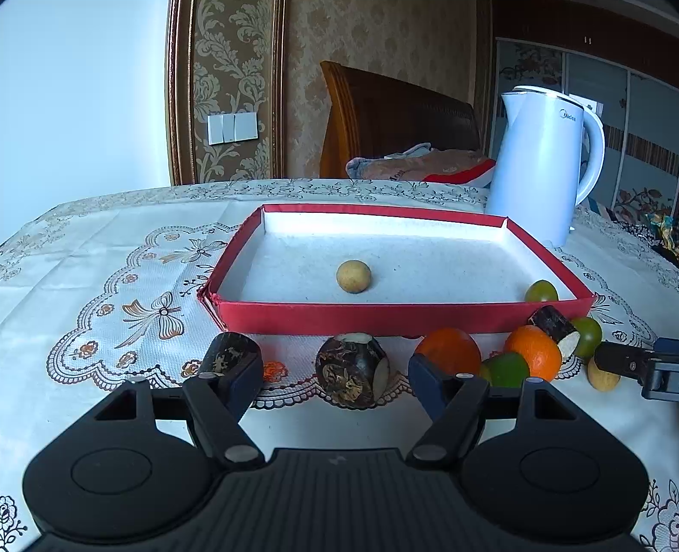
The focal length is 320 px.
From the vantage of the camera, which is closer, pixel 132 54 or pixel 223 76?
pixel 132 54

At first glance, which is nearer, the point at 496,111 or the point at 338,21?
the point at 338,21

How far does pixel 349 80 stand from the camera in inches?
45.00

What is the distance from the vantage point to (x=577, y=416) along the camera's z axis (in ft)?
0.21

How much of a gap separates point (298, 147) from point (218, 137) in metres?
0.39

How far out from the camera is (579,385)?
7.06 inches

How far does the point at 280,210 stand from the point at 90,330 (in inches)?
9.54

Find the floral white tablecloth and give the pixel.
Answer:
[104,272]

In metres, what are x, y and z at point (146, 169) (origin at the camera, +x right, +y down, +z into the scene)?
(-0.542, -0.303, 0.748)

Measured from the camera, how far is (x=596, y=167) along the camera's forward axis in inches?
15.46

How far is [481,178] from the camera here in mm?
1488

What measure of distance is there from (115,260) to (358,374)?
31.7cm

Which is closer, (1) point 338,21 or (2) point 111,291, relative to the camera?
(2) point 111,291

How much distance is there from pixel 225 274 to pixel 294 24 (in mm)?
1149

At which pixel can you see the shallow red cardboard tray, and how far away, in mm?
(403, 317), 212 mm

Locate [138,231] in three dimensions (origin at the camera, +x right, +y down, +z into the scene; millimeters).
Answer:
(-278, -64, 381)

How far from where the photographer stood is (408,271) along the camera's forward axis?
1.019ft

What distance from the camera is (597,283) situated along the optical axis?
315 millimetres

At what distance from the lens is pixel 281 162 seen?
1078mm
